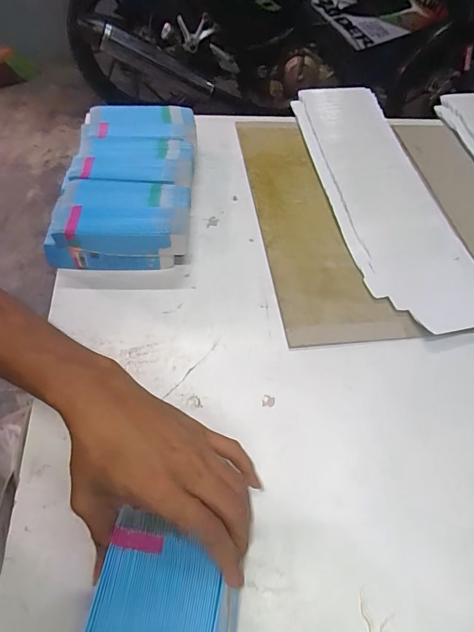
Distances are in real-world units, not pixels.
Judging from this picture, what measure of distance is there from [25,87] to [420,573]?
227.5 centimetres

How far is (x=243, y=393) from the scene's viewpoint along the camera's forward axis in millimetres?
404

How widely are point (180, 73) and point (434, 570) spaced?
1547mm

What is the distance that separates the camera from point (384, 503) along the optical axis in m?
0.35

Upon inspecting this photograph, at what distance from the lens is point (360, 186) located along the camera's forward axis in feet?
1.83

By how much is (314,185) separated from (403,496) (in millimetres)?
429

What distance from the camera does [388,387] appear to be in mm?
412

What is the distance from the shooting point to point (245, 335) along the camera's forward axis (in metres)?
0.44

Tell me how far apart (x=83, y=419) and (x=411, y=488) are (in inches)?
11.69

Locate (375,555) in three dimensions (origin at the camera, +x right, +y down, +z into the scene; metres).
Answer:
(0.117, 0.203, 0.332)

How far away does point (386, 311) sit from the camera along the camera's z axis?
466 mm

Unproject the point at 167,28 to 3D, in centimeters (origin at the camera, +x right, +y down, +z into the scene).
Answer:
(-23.5, -97.1, 132.2)

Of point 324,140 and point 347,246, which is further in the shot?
point 324,140

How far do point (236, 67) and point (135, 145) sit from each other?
1092 millimetres

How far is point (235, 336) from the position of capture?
0.44 m

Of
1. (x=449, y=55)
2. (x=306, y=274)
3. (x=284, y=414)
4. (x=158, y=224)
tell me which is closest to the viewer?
(x=284, y=414)

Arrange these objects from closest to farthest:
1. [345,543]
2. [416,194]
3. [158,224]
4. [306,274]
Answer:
[345,543] → [158,224] → [306,274] → [416,194]

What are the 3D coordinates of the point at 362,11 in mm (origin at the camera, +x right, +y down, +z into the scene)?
(381, -924, 1189)

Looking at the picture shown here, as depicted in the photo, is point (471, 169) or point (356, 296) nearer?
point (356, 296)

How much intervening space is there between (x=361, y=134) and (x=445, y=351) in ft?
1.20

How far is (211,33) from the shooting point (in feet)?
4.29

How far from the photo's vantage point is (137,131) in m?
0.54

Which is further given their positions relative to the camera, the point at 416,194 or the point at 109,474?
the point at 416,194
